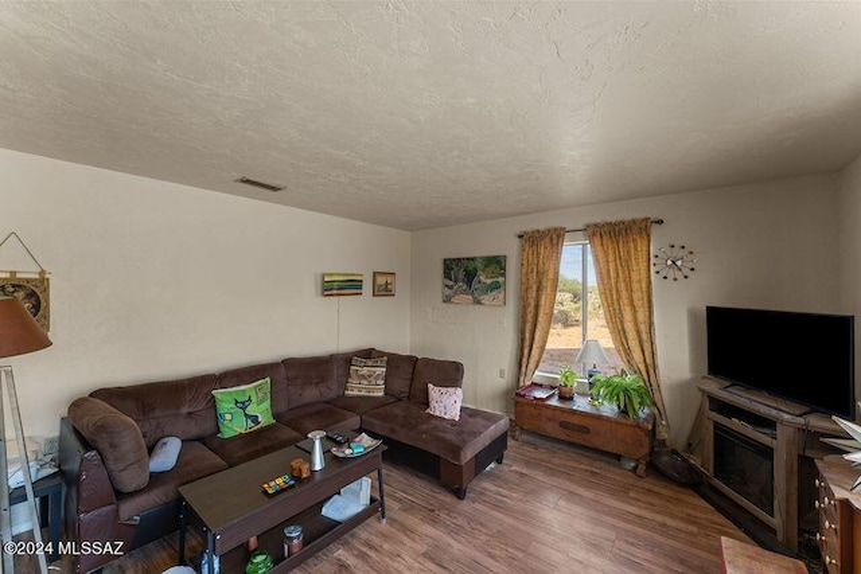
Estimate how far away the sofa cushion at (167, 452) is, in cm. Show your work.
Edge pixels: (165, 437), (165, 472)
Physical size ≈ 22.7 cm
Apparent size = 472 - 437 = 35 px
Focal length ≈ 340 px
Distance from the camera = focal length · physical size / apparent size = 340 · 22.7 / 35 = 220.5 cm
